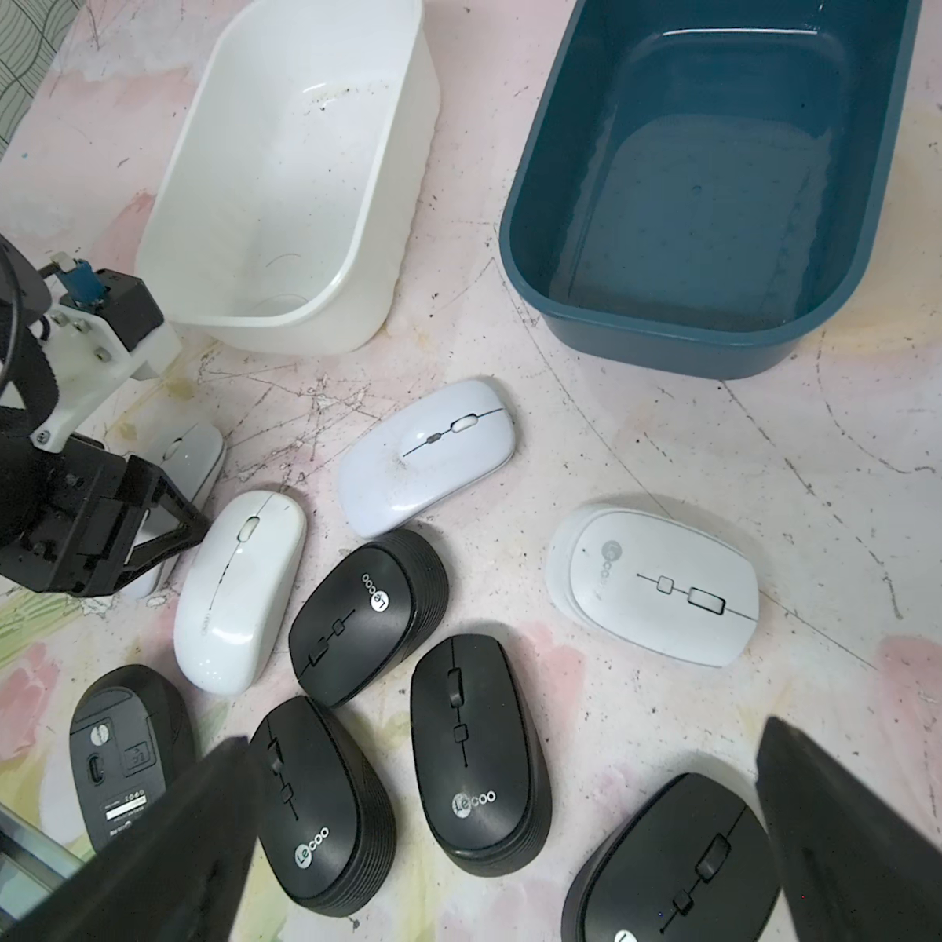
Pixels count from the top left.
**Say whether the logo located at [304, 848] is left of the gripper. (Y/N)**
Y

**gripper pushed 6 cm where it points... still short of the black oval plastic mice located at [477, 750]? (Y/N)**
Y

**teleop check: sideways distance from claw to the black oval plastic mice located at [477, 750], in cm?**
left: 1.3 cm

**up or down in the picture so the gripper points at the logo located at [304, 848]**
down

**distance from fingertips to the slim white mouse located at [237, 590], in cm?**
25.1 cm

**What distance along the pointing axis separates the jaws from the logo located at [304, 848], in cm?**
8.3 cm

